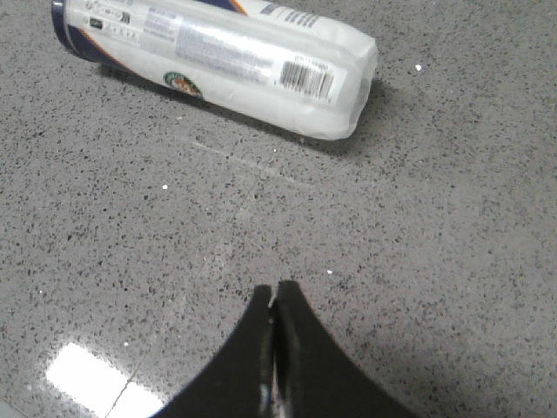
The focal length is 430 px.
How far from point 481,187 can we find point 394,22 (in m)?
0.159

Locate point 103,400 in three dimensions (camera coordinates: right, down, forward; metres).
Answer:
(-0.095, 0.111, 0.238)

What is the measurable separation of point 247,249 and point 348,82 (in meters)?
0.119

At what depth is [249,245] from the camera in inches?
10.79

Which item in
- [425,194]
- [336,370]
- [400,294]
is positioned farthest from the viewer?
[425,194]

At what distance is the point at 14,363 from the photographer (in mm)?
248

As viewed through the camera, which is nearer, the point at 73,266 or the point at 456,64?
the point at 73,266

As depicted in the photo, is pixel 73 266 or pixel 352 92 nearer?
pixel 352 92

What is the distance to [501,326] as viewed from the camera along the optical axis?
246mm

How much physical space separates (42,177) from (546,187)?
13.48 inches

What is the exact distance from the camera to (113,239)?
27.9 centimetres

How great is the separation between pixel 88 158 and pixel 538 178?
30.9 cm

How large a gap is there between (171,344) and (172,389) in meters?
0.024

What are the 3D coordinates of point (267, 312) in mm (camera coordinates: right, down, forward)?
(-2, 25, 95)

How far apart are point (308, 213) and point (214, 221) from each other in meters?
0.062

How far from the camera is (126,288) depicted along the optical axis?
265 millimetres

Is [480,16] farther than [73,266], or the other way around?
[480,16]

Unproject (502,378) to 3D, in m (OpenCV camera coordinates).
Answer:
(0.123, 0.097, 0.234)

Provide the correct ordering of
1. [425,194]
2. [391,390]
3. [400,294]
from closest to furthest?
[391,390] < [400,294] < [425,194]

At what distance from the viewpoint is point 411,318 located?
0.250 metres

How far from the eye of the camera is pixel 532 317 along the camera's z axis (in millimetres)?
248

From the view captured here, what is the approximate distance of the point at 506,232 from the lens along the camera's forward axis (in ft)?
0.890

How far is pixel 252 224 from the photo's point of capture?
28.1 cm
